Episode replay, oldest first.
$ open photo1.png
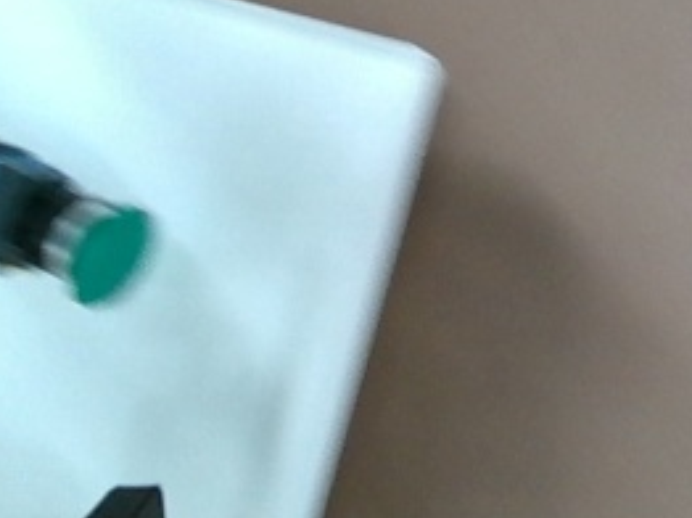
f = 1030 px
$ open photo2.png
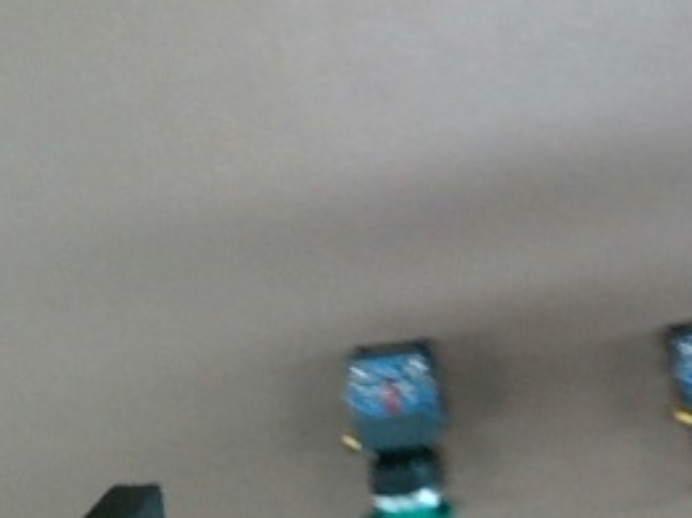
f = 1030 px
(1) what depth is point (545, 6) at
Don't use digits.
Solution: forty-two centimetres
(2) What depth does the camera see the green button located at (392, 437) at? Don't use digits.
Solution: forty-four centimetres
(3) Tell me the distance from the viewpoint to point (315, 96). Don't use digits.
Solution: forty-four centimetres
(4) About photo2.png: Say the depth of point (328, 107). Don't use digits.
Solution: forty-four centimetres
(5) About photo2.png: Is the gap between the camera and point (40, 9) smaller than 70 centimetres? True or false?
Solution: true
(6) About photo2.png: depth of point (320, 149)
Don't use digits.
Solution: forty-five centimetres
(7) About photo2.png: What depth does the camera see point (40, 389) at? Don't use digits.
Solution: forty-nine centimetres
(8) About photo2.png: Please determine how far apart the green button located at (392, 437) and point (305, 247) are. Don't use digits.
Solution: nine centimetres
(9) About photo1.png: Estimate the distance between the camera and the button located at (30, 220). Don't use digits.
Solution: thirty-eight centimetres
